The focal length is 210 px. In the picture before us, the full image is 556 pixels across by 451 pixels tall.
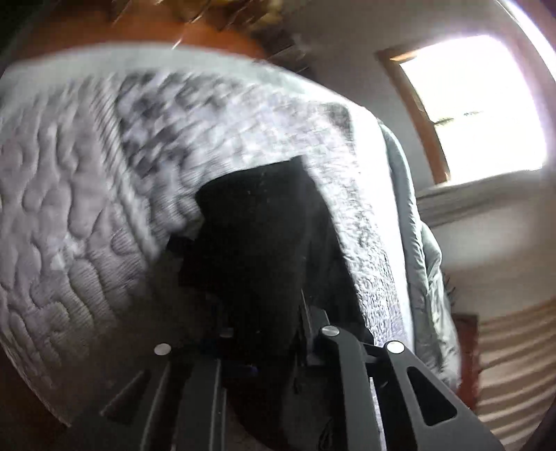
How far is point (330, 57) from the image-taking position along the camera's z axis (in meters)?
1.46

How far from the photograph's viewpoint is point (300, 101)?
12.94 inches

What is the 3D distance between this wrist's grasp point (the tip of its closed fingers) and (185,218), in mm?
74

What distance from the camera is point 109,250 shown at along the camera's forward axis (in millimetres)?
86

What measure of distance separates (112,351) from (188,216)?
0.10 metres

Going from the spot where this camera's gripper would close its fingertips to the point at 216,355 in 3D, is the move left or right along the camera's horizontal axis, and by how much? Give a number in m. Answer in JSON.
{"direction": "left", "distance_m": 0.022}

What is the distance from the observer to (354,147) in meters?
0.56

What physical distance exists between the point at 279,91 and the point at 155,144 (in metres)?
0.25

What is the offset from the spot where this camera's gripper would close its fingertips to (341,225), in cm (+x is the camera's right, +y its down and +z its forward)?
(10.3, -5.2, 20.3)

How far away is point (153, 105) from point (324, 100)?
1.453ft

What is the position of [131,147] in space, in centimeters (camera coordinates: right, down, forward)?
(-9.0, -5.4, 10.0)

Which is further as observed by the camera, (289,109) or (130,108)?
(289,109)

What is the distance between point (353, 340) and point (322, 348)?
13 millimetres

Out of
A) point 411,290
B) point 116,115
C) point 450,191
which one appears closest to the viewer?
point 116,115

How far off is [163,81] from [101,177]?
92 millimetres

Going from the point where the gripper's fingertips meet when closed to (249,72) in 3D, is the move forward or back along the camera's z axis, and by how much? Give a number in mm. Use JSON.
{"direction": "forward", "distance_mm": 93}

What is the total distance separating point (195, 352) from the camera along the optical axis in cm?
6.5

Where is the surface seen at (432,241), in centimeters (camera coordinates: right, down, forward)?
(107.7, 4.3, 120.5)

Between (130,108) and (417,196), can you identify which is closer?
(130,108)

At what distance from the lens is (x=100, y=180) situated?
0.08 m

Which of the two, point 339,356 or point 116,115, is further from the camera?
point 116,115

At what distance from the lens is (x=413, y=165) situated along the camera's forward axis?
1595 mm

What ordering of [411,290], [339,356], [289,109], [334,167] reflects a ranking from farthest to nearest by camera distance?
[411,290]
[334,167]
[289,109]
[339,356]

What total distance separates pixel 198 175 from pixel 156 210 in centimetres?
3.9

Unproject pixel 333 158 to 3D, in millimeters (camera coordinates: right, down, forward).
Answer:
(107, -149, 382)

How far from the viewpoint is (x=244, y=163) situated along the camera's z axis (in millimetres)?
173

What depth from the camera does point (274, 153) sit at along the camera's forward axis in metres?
0.22
